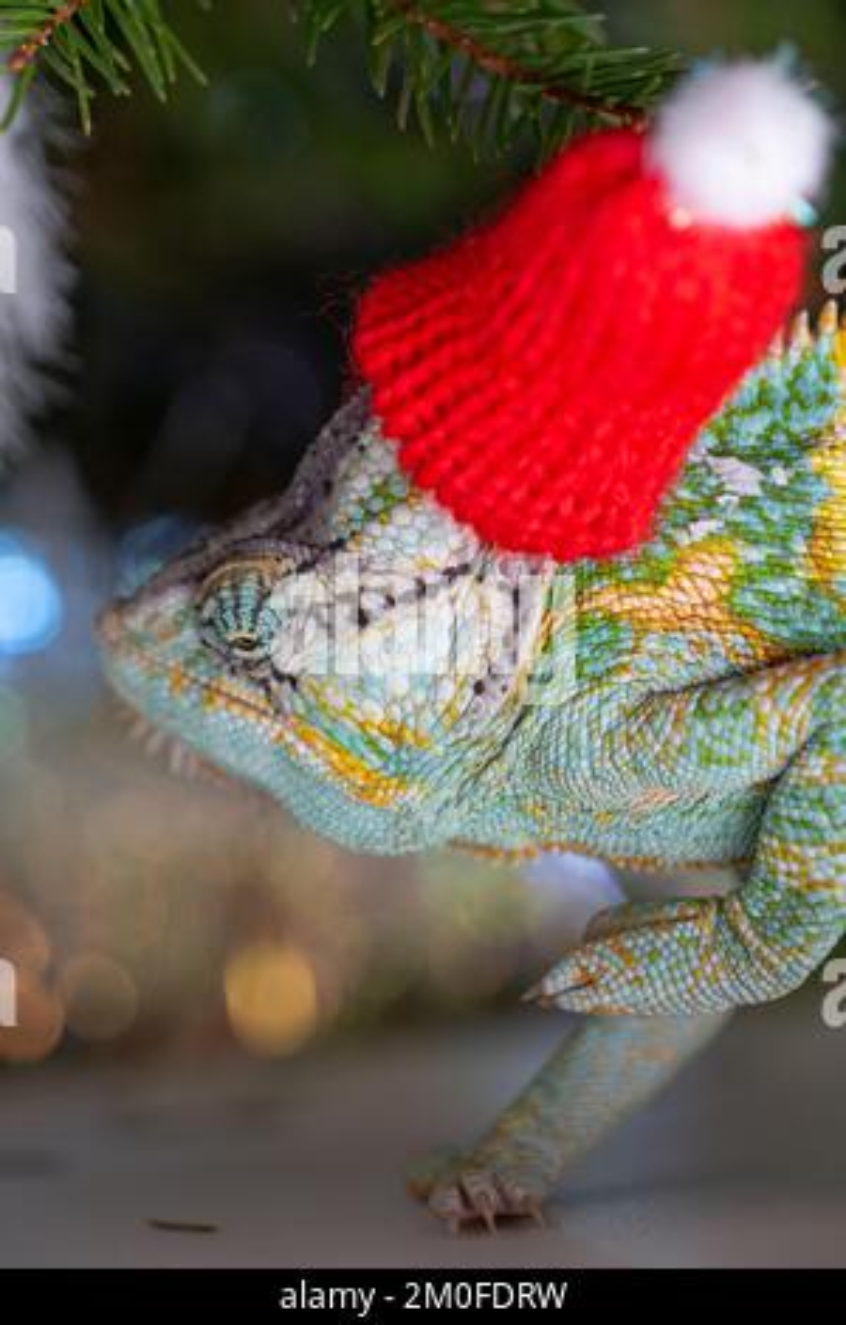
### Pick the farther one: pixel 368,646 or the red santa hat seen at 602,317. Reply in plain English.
That would be pixel 368,646.

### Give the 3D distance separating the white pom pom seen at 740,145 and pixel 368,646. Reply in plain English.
I'd say 9 cm.

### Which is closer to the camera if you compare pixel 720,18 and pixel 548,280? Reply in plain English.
Pretty sure it's pixel 548,280.

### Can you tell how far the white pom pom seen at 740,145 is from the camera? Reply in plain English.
It's about 27 cm away.

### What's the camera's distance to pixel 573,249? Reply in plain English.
Approximately 28 cm.

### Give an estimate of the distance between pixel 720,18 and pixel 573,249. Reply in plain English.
Straight line: 10 cm.

